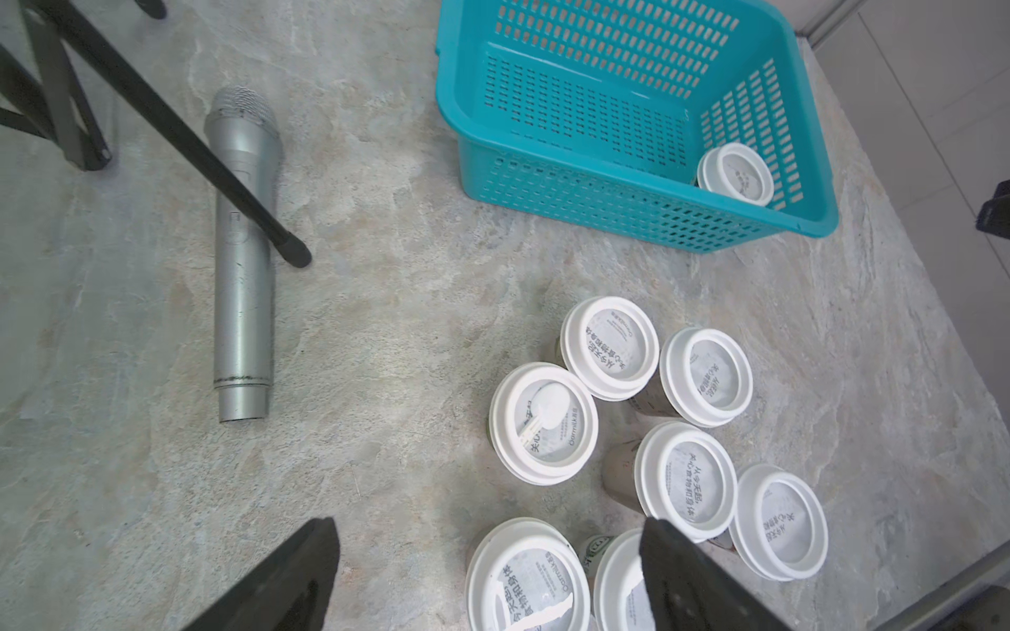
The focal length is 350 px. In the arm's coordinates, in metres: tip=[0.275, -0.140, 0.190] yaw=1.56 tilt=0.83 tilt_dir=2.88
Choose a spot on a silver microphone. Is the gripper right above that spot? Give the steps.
Silver microphone: pixel (240, 128)
Spot straight below the gripper: (428, 484)
Offset right in the picture ~ -0.149 m
Offset up in the picture ~ 0.225 m
Picture right, in the arm's axes = (cos(yaw), sin(yaw)) = (cos(1.56), sin(1.56)) = (0.011, 1.000)
Picture up, in the arm's axes = (-sin(yaw), cos(yaw)) = (-1.000, 0.011)
Move = offset right * picture right + offset up * picture up = -0.149 * (0.011, 1.000) + 0.225 * (-1.000, 0.011) = (-0.227, -0.147) m
Target = tip + move = (0.275, -0.140) + (-0.227, -0.147) = (0.048, -0.287) m
Distance to move = sqrt((-0.227)**2 + (-0.147)**2) = 0.270 m
Lined up (within 0.02 m)? 0.270 >= 0.02, so no
